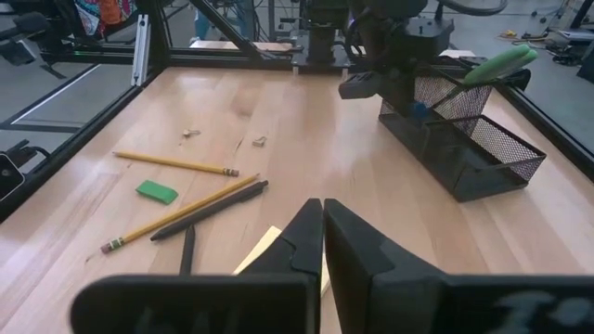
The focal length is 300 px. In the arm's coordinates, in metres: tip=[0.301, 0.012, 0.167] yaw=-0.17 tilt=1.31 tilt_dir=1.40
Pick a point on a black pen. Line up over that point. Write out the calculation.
Black pen: at (246, 194)
Going straight down, the gripper lands: below the image
Offset right in the image ≈ -0.070 m
Offset up in the image ≈ 0.194 m
Image right, in the arm's axes = (cos(yaw), sin(yaw)) = (cos(-0.17), sin(-0.17)) = (0.986, -0.169)
Image up, in the arm's axes = (-sin(yaw), cos(yaw)) = (0.169, 0.986)
Move = offset right * image right + offset up * image up = -0.070 * (0.986, -0.169) + 0.194 * (0.169, 0.986) = (-0.036, 0.203) m
Goal = tip + move = (0.301, 0.012) + (-0.036, 0.203) = (0.265, 0.215) m
Length of the move = sqrt((-0.036)^2 + 0.203^2) = 0.206 m
Already lined up (within 0.02 m)? 0.206 >= 0.02, so no
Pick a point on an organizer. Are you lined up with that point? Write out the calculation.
Organizer: at (479, 159)
Going straight down, the gripper lands: below the image
Offset right in the image ≈ 0.251 m
Offset up in the image ≈ 0.275 m
Image right, in the arm's axes = (cos(yaw), sin(yaw)) = (cos(-0.17), sin(-0.17)) = (0.986, -0.169)
Image up, in the arm's axes = (-sin(yaw), cos(yaw)) = (0.169, 0.986)
Move = offset right * image right + offset up * image up = 0.251 * (0.986, -0.169) + 0.275 * (0.169, 0.986) = (0.294, 0.229) m
Goal = tip + move = (0.301, 0.012) + (0.294, 0.229) = (0.595, 0.241) m
Length of the move = sqrt(0.294^2 + 0.229^2) = 0.373 m
Lined up (within 0.02 m)? 0.373 >= 0.02, so no
